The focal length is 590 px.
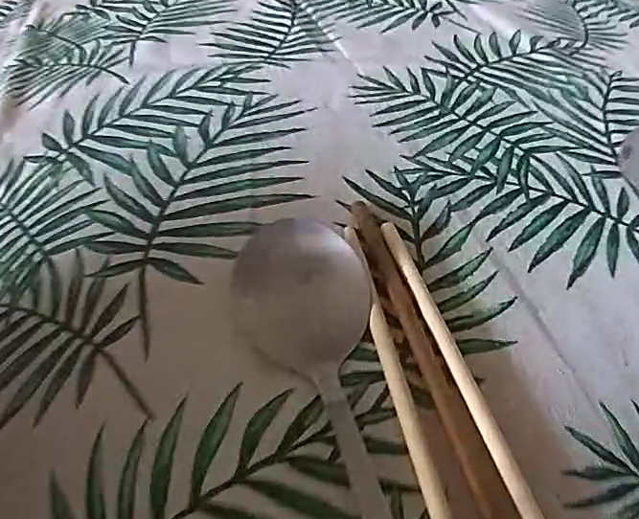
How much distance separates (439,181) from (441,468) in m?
0.12

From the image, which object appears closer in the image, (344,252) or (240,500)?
(240,500)

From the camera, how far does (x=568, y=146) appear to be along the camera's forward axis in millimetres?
256

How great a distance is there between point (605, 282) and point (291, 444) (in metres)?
0.13

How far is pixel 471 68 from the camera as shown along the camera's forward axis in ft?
1.00

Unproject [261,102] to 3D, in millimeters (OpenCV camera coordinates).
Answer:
(-30, -77, 283)

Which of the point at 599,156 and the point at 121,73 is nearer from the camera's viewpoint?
the point at 599,156

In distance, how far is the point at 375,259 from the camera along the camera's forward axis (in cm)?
20.4

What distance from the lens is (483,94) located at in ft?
0.93

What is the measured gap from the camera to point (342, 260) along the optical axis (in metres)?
0.18

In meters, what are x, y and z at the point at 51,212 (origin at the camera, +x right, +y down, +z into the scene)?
(-0.116, -0.026, 0.238)

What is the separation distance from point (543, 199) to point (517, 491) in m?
0.13

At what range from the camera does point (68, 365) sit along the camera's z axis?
182 mm

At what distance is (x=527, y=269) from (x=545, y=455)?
7.3 centimetres

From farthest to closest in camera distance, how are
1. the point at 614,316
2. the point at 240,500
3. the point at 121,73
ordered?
the point at 121,73 > the point at 614,316 > the point at 240,500

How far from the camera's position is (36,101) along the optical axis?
0.31 metres

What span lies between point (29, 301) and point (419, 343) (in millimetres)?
143

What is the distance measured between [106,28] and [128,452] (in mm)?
322

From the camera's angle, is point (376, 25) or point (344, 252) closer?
point (344, 252)

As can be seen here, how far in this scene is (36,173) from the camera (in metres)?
0.26

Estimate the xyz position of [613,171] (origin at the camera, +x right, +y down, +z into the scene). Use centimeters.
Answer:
(13.0, -4.6, 24.4)

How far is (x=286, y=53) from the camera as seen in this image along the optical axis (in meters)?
0.32

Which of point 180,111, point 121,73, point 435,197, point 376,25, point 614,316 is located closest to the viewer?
point 614,316
